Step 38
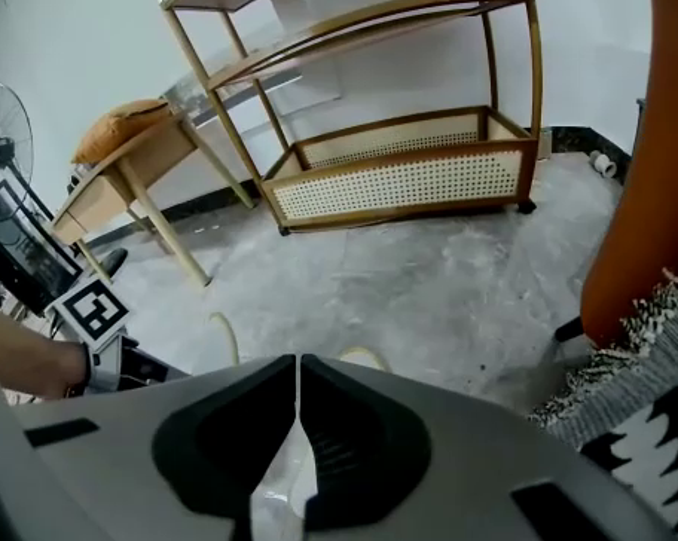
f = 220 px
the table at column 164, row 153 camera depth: 503 millimeters
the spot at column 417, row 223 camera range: 562 millimeters
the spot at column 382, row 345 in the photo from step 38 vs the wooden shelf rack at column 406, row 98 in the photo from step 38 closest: the spot at column 382, row 345 in the photo from step 38
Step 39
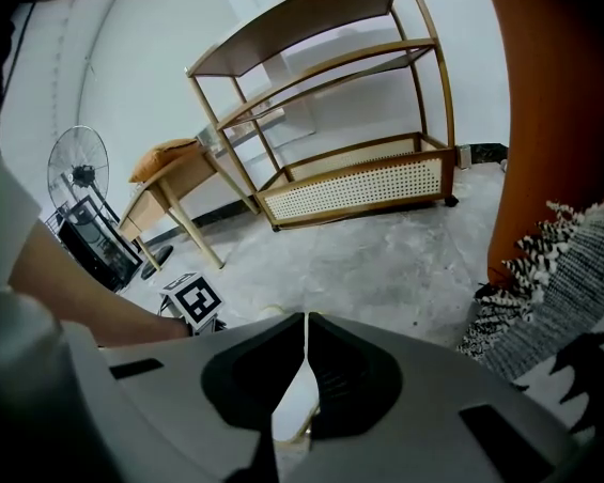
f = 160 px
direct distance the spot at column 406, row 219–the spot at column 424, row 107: 488 millimeters
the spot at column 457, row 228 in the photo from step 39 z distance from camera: 341 millimeters
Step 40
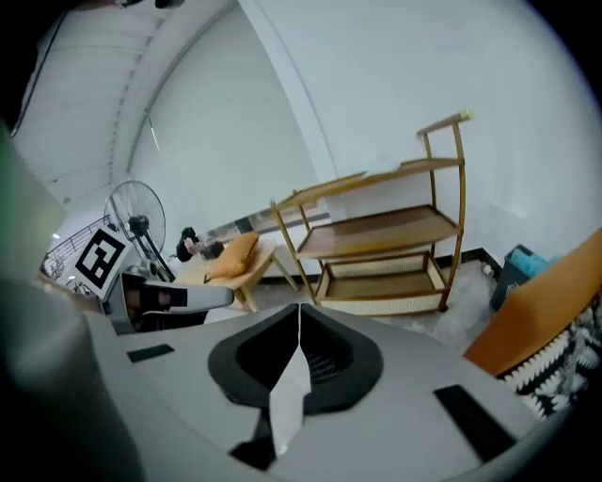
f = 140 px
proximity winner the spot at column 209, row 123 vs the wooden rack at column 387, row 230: the wooden rack at column 387, row 230
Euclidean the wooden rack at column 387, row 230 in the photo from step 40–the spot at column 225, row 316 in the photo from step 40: 1296 millimeters
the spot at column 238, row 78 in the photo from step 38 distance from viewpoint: 337 millimeters
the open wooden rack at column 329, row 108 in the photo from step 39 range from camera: 543 millimeters
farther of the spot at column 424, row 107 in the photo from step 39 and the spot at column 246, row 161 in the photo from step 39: the spot at column 246, row 161 in the photo from step 39
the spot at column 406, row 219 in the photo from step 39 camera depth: 446 millimeters
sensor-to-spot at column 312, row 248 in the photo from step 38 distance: 607 millimeters
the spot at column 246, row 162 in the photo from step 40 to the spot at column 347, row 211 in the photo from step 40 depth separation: 226 millimeters
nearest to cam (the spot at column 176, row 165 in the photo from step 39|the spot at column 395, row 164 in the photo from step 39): the spot at column 395, row 164 in the photo from step 39
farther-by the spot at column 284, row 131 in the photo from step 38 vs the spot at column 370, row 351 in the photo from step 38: 301 millimeters
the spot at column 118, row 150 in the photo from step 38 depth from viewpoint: 313 millimeters
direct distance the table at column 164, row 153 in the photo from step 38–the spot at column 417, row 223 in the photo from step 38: 766 millimeters
